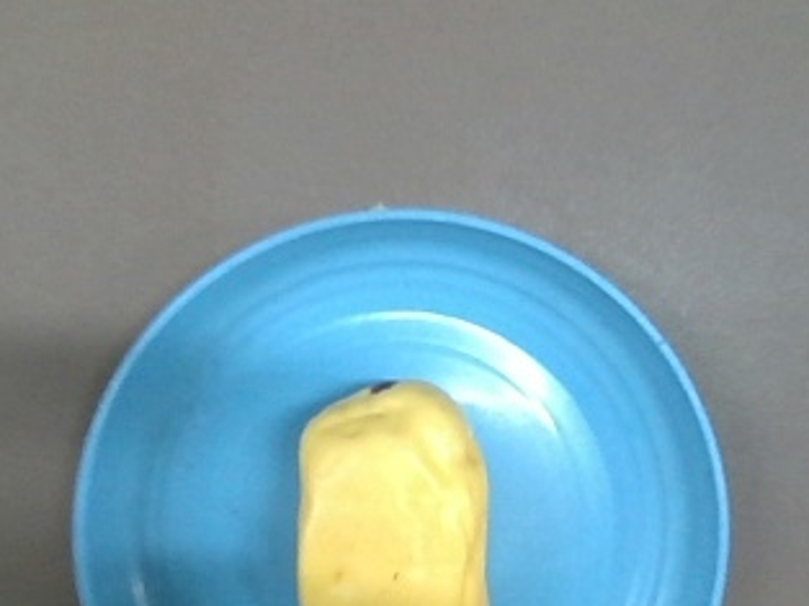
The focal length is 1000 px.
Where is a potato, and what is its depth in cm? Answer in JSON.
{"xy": [395, 478], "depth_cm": 27.4}
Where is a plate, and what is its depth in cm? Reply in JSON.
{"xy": [573, 388], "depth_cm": 31.3}
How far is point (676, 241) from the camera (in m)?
0.32
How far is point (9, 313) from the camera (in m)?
0.32
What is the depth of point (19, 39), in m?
0.32
